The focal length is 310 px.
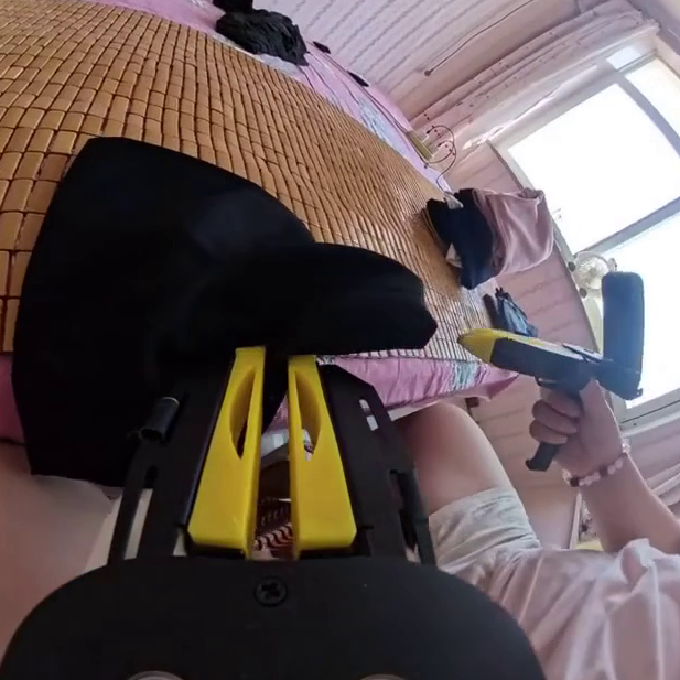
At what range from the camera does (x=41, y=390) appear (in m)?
0.126

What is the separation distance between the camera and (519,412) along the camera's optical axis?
170.5 centimetres

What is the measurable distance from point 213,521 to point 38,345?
17.7 cm

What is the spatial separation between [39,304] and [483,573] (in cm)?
45.4

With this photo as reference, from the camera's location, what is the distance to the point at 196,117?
0.336 m

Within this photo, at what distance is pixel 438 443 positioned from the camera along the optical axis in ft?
1.462

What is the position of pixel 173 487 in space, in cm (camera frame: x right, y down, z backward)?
(-3.8, 3.5, -6.1)

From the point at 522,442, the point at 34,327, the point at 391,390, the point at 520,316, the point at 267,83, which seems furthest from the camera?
the point at 522,442

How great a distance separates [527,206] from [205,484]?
1025 millimetres

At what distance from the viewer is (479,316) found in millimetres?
890

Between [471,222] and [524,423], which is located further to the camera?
[524,423]

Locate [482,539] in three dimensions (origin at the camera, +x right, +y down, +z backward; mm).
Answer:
(171, 221, -295)

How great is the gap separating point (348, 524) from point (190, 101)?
20.44 inches

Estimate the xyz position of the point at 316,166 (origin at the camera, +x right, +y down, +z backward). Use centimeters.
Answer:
(-3.3, -31.9, -52.3)

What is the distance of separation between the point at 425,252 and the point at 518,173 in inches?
68.10

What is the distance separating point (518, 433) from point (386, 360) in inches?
68.14

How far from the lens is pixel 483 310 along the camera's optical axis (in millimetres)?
952

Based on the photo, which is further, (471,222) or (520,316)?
(520,316)

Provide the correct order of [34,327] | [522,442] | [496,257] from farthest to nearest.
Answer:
[522,442] → [496,257] → [34,327]

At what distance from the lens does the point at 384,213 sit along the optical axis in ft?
2.163

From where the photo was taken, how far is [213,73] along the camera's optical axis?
41.6 cm

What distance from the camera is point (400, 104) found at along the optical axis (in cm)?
187.7

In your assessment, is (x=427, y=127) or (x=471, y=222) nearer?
(x=471, y=222)
